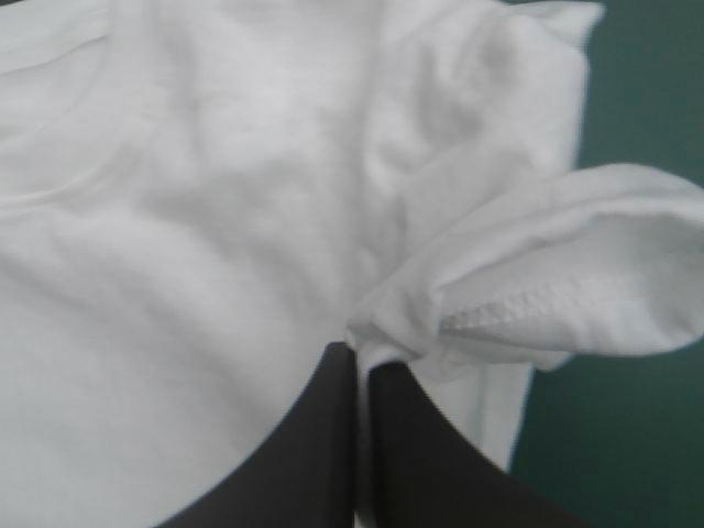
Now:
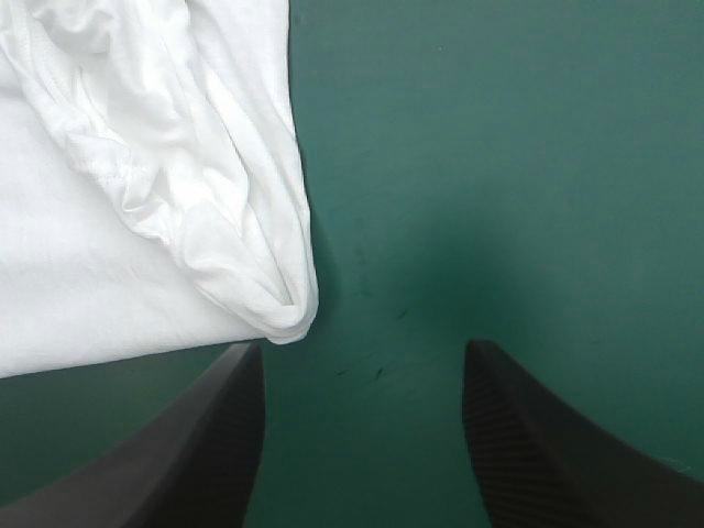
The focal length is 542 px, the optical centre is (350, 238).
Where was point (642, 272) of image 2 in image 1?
out of view
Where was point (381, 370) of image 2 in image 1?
out of view
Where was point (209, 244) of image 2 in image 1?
out of view
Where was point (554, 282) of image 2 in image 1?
out of view
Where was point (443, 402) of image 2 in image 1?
out of view
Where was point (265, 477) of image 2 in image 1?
out of view
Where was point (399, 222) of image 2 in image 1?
out of view
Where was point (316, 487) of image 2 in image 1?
out of view
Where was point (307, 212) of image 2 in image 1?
out of view
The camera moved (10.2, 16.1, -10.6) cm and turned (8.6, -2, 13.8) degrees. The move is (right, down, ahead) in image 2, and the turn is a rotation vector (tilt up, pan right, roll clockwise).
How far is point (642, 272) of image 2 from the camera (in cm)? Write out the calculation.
Same point in image 1: out of view, so can't triangulate
Estimated depth ≈ 24.6 cm
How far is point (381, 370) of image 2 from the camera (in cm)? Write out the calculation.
Same point in image 1: out of view, so can't triangulate
Estimated depth ≈ 26.9 cm
